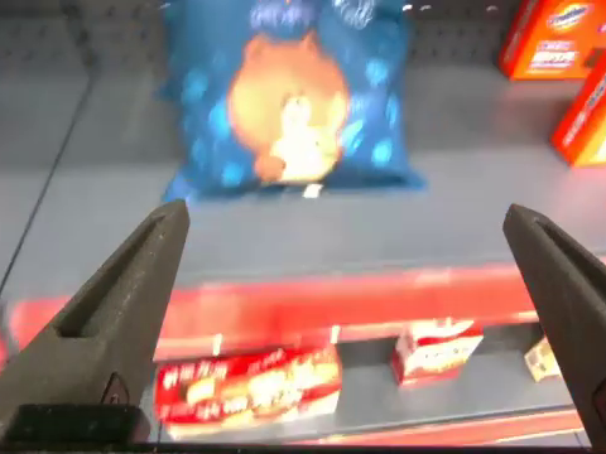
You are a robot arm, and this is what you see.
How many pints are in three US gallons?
24 pints
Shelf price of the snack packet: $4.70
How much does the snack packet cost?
$4.70
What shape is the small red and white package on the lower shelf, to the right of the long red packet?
It is shaped like a small box.
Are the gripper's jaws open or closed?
Open
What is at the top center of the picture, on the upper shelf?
It is a blue bag with a cartoon brown bear on it.
Next, the distance between the blue bag seen at (285, 93) and the spot at pixel (542, 407). (Unit: inches)
22.3 inches
